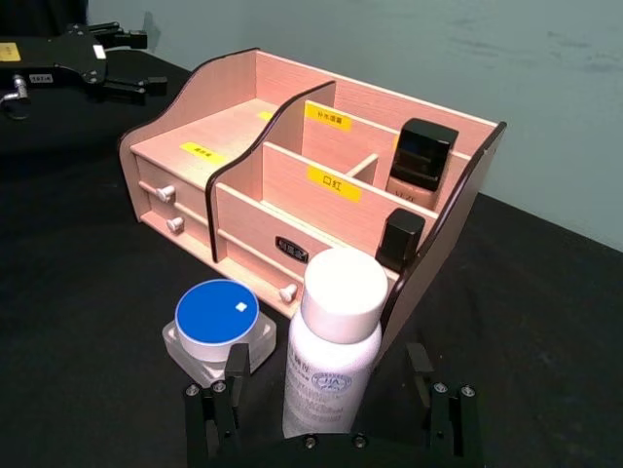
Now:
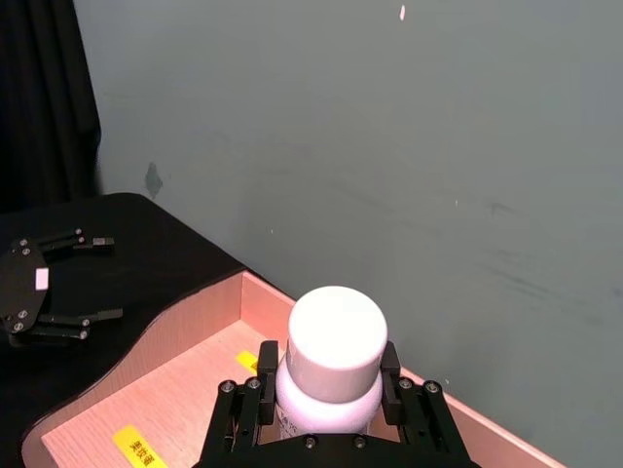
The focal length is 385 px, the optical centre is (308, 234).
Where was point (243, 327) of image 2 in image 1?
[259, 102]
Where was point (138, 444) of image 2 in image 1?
[199, 149]
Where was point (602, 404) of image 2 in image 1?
[534, 134]
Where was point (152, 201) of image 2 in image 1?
[151, 56]
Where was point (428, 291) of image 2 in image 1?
[407, 74]
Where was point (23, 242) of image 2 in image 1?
[76, 26]
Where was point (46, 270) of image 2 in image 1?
[100, 46]
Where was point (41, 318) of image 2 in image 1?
[108, 77]
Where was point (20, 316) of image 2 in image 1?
[93, 73]
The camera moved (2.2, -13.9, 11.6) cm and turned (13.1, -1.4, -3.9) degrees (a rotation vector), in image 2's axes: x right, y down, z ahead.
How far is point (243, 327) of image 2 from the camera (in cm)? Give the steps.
In image 1: (259, 102)
Lens distortion: small
Corrected for the turn = (259, 102) rotated by (-13.1, 1.4, 3.9) degrees = (276, 192)
Disparity in y = 192 - 327 = -135 px
Pixels from centre = 192 - 234 = -42 px
Depth = (focal length * move down - pixels from centre * move ahead) / disparity = (385 * (-13.9) - (-42) * 11.6) / (-135) = (-5351.5 - (-487.2)) / (-135) = -4864.3 / (-135) = 36.0 cm
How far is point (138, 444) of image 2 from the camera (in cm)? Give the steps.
In image 1: (199, 149)
Lens distortion: small
Corrected for the turn = (199, 149) rotated by (-13.1, 1.4, 3.9) degrees = (215, 232)
Disparity in y = 232 - 444 = -212 px
Pixels from centre = 232 - 234 = -2 px
Depth = (focal length * move down - pixels from centre * move ahead) / disparity = (385 * (-13.9) - (-2) * 11.6) / (-212) = (-5351.5 - (-23.2)) / (-212) = -5328.3 / (-212) = 25.1 cm
